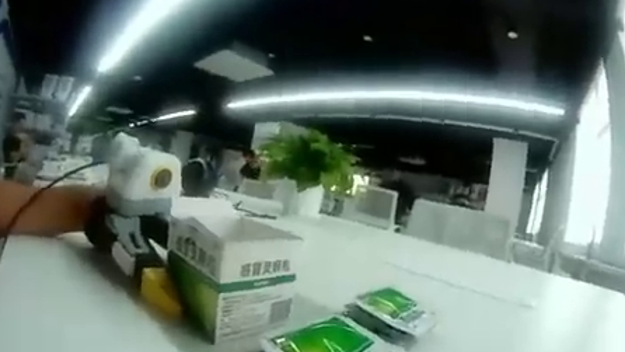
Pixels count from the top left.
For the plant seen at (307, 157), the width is 20.3 centimetres.
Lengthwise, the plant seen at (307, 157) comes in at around 32.1 centimetres.
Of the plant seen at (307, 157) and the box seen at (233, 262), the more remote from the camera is the plant.
